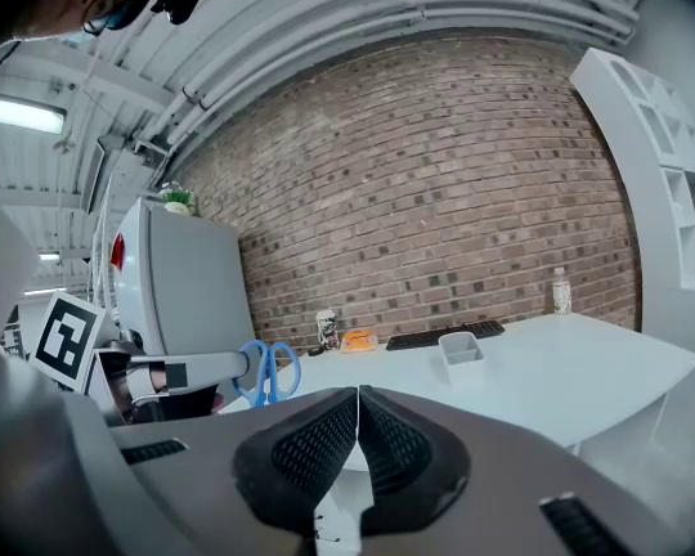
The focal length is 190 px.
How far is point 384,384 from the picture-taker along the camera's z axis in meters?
0.47

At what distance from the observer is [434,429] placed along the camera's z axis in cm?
5.5

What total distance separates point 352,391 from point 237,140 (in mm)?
1663

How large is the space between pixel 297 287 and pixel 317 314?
199mm

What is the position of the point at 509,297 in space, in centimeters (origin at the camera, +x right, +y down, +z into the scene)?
(65.6, 7.3, 64.4)

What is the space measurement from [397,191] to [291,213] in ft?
1.75

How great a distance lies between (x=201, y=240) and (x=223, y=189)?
587 millimetres

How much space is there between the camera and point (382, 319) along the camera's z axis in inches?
32.56

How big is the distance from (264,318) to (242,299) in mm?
166

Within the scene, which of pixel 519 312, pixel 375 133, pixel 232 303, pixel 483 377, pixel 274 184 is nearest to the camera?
pixel 483 377

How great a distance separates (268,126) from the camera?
1040mm

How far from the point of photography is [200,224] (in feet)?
2.63

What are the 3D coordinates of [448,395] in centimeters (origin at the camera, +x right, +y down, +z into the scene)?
(21.6, 25.3, 34.5)

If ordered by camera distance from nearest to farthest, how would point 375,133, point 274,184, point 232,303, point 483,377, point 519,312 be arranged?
point 483,377, point 519,312, point 375,133, point 232,303, point 274,184

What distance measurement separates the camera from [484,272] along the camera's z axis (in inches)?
26.80

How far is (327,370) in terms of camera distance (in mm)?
651

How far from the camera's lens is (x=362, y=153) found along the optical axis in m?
0.84

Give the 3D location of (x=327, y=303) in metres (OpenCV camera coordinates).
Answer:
(-0.095, 0.119, 0.916)

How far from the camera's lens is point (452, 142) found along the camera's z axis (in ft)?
2.31

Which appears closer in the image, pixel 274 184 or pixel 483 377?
pixel 483 377

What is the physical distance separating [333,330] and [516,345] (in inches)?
27.17

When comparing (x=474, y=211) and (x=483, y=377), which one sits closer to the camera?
(x=483, y=377)

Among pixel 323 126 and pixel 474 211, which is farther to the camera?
pixel 323 126
